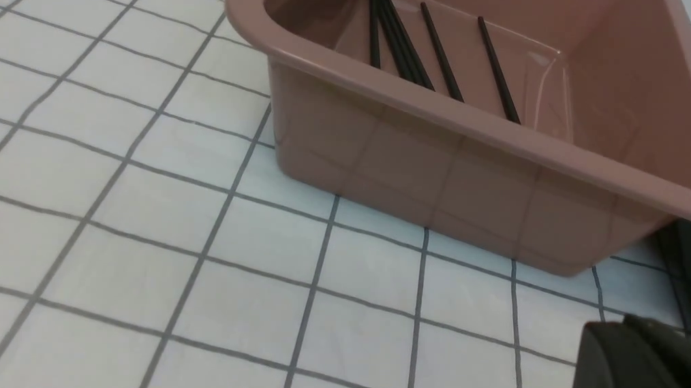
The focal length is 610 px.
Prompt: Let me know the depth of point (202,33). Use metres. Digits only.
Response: 0.37

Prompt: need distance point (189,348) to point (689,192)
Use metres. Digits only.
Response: 0.20

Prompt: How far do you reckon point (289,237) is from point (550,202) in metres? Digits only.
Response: 0.12

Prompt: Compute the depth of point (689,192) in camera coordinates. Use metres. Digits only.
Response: 0.23

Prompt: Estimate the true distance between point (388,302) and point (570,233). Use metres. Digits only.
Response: 0.09

